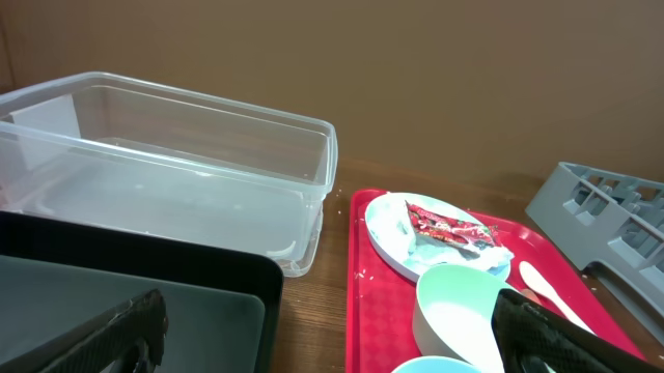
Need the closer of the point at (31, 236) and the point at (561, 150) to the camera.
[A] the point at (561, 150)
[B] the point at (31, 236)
[B] the point at (31, 236)
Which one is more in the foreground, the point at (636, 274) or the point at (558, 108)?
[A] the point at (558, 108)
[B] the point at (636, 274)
[B] the point at (636, 274)
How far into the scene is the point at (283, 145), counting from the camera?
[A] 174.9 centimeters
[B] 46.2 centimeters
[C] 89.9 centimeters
[B] 46.2 centimeters
